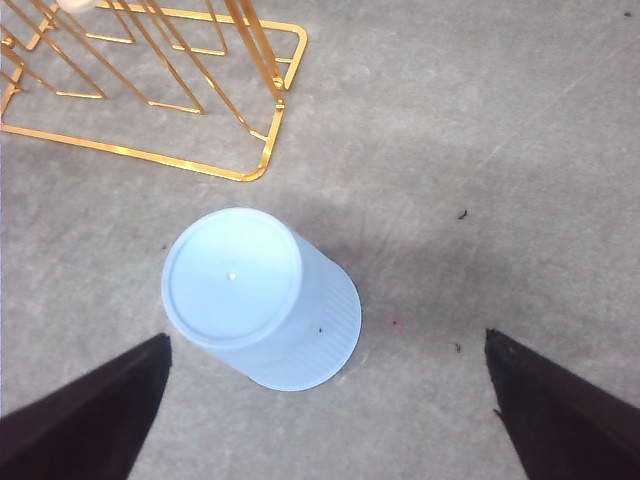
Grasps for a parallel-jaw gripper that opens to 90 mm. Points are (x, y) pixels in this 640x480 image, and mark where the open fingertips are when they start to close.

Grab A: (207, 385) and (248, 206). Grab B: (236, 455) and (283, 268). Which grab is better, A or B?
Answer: A

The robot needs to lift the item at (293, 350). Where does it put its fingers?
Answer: [[220, 384], [318, 227]]

